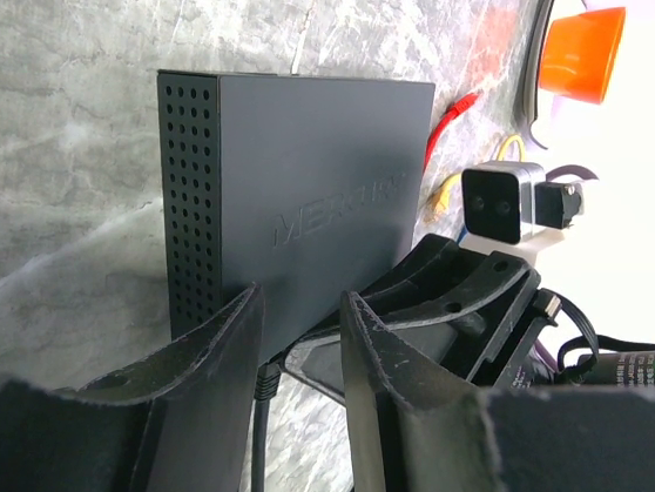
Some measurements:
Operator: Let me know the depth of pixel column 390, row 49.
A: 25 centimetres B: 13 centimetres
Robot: A
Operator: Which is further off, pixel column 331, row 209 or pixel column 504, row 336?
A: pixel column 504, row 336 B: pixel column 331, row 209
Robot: A
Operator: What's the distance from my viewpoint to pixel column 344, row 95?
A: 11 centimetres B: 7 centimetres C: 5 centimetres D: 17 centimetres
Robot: D
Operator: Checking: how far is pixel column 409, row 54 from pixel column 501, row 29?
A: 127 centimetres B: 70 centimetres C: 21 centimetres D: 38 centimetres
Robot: C
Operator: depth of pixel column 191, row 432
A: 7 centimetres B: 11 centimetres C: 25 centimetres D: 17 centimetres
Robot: A
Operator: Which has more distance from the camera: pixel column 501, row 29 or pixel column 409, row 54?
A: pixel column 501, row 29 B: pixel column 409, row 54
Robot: A
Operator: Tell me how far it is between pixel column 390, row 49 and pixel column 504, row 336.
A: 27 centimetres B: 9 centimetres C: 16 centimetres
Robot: C
